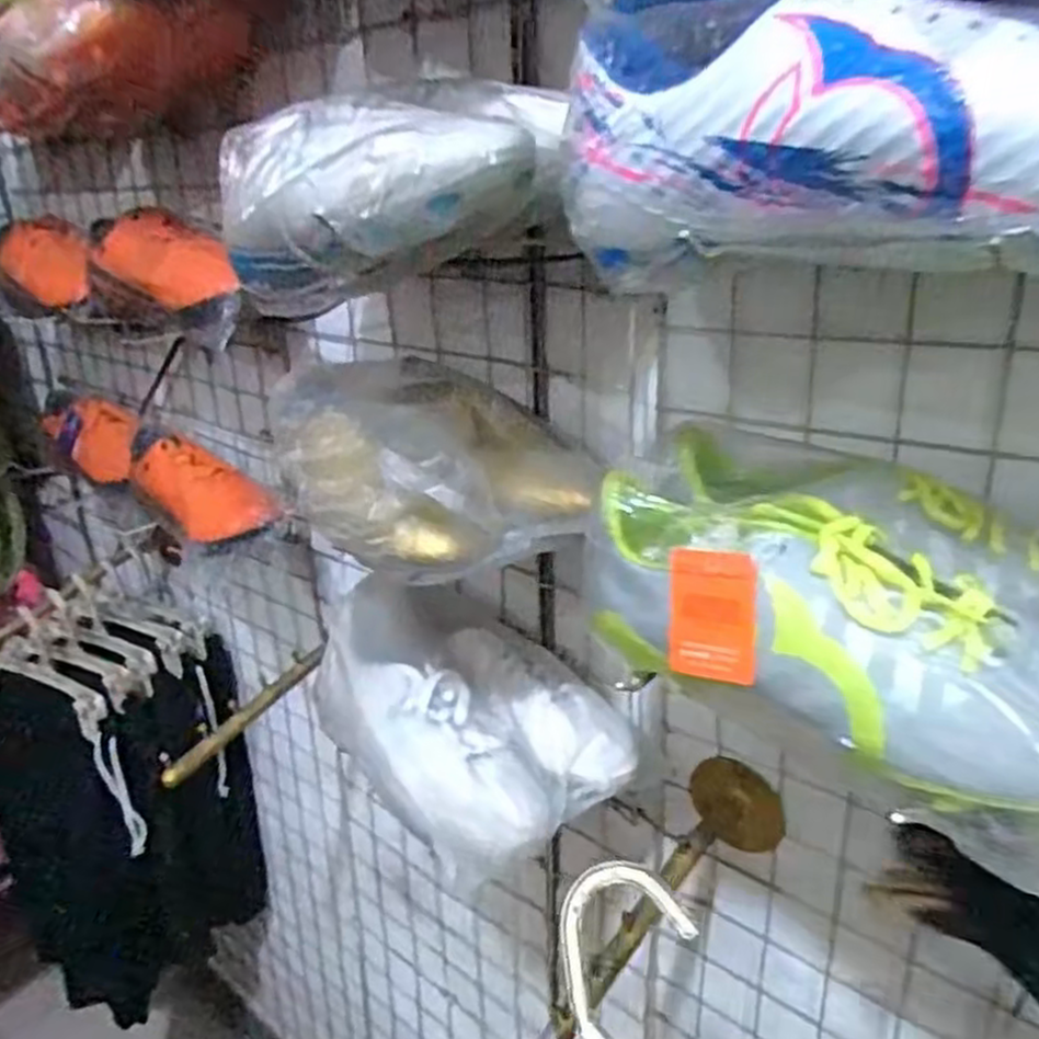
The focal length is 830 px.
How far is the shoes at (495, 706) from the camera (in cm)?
59.8
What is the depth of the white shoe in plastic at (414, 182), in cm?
46.2
